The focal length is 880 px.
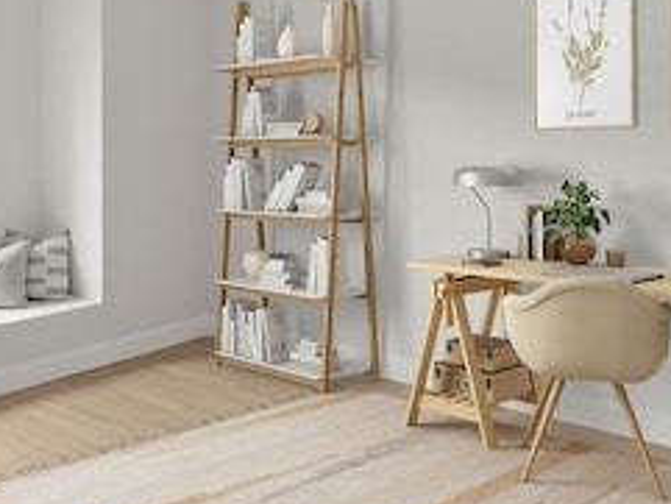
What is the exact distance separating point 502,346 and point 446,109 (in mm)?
1230

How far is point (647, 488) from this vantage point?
11.9 ft

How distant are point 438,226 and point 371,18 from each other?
1187mm

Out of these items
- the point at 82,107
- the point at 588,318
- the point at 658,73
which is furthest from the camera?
the point at 82,107

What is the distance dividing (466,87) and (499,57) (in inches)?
8.8

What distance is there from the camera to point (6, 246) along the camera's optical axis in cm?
482

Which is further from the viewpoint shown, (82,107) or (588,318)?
(82,107)

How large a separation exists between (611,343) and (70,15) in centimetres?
336

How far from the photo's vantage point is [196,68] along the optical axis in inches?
216

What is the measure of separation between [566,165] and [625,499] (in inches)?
59.4

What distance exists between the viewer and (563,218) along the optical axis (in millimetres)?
4016

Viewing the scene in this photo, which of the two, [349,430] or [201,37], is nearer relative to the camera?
[349,430]

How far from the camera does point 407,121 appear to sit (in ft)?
15.7

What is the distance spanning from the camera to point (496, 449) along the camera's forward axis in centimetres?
393

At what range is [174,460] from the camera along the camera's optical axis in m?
3.60

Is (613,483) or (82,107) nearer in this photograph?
(613,483)

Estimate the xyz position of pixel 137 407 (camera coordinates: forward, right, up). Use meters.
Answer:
(4.25, -0.96, -0.75)

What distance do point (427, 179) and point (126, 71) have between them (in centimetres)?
181

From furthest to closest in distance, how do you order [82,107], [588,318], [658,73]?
1. [82,107]
2. [658,73]
3. [588,318]

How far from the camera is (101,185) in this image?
4.88m

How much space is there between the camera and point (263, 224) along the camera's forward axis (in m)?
5.35

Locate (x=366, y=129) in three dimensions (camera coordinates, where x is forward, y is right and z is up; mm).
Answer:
(4885, 148, 675)

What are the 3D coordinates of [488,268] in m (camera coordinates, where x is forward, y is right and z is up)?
(4.00, 0.62, -0.06)
